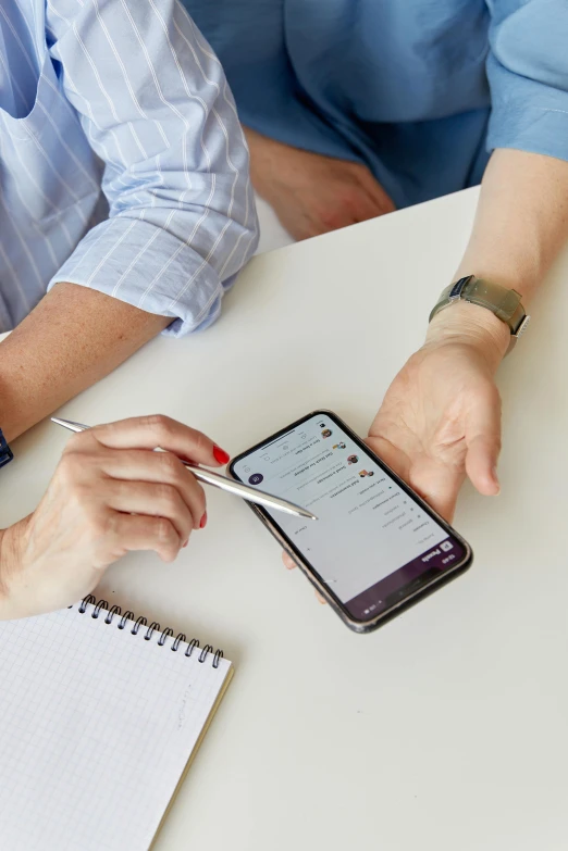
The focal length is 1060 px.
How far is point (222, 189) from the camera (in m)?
0.627
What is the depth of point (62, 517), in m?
0.516
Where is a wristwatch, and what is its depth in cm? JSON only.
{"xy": [489, 301], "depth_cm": 60.1}
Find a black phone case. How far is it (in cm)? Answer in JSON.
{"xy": [308, 568], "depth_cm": 51.5}
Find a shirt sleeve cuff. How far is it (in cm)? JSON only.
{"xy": [148, 273], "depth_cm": 60.3}
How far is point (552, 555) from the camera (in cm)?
53.5
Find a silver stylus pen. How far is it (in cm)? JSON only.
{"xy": [221, 482], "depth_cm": 52.9}
